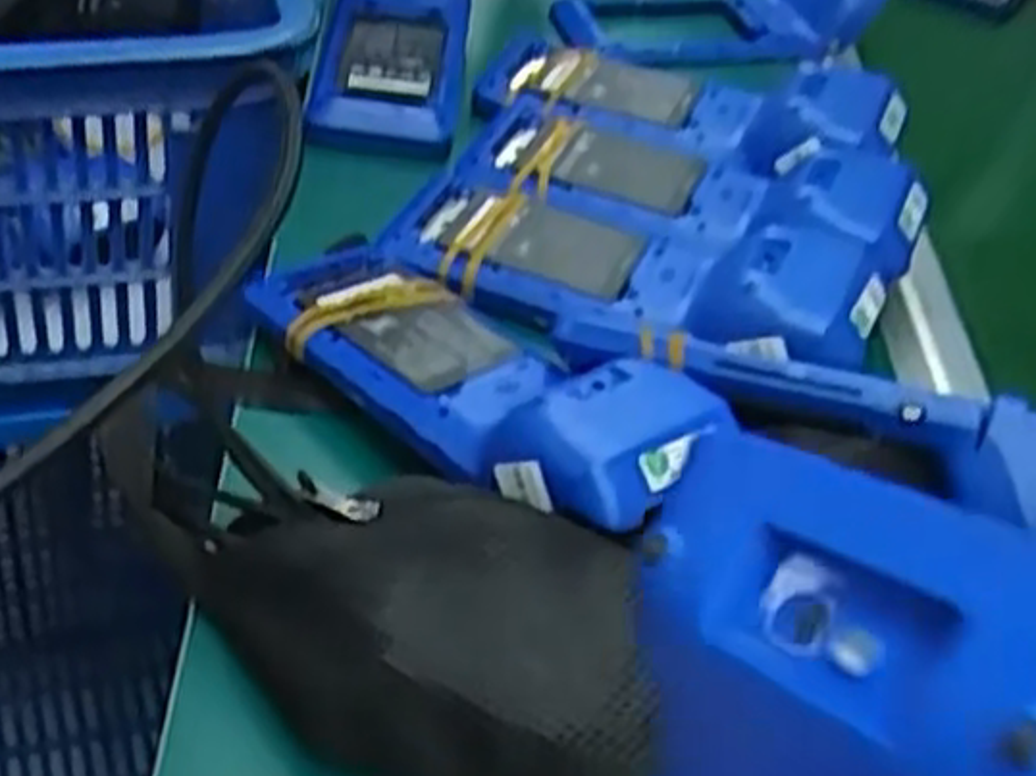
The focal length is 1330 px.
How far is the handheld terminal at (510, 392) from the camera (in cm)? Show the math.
Edges: (245, 299), (681, 473)
Actual size ≈ 19.2 cm
Size in the image = sqrt((681 - 245)^2 + (473 - 299)^2) = 469 px
Depth = focal length * actual size / size in the image = 1330 * 19.2 / 469 = 54.4 cm
